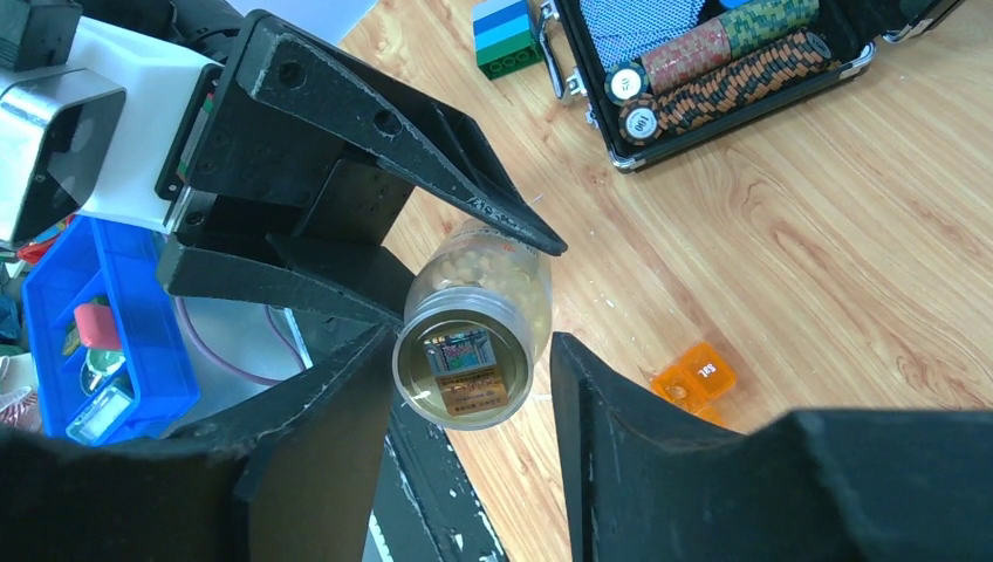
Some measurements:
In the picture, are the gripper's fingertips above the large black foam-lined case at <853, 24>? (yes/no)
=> no
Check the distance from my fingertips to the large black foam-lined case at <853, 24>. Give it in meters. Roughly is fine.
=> 0.42
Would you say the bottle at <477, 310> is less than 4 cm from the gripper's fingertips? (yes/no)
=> yes
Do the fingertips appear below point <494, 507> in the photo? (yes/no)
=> no
